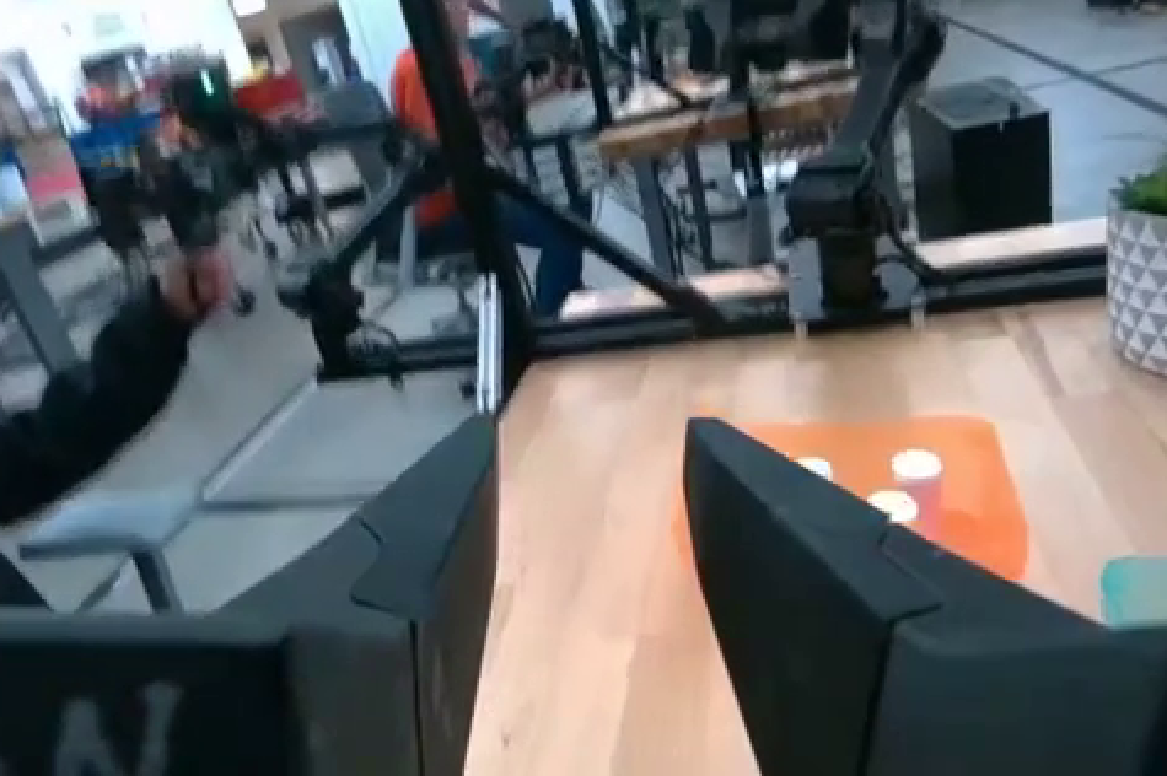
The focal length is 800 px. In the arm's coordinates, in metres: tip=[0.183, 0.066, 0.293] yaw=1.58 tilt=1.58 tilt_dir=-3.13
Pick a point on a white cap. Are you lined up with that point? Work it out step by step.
White cap: pixel (915, 465)
Spot straight below the gripper: below the picture
Offset right in the picture ≈ 0.174 m
Offset up in the picture ≈ 0.327 m
Picture right, in the arm's axes = (cos(yaw), sin(yaw)) = (cos(1.58), sin(1.58)) = (-0.009, 1.000)
Picture up, in the arm's axes = (-sin(yaw), cos(yaw)) = (-1.000, -0.009)
Move = offset right × picture right + offset up × picture up = 0.174 × (-0.009, 1.000) + 0.327 × (-1.000, -0.009) = (-0.329, 0.171) m
Goal = tip + move = (0.183, 0.066) + (-0.329, 0.171) = (-0.146, 0.237) m
Distance to move = √((-0.329)² + 0.171²) = 0.371 m
Lined up (within 0.02 m)? 0.371 ≥ 0.02, so no
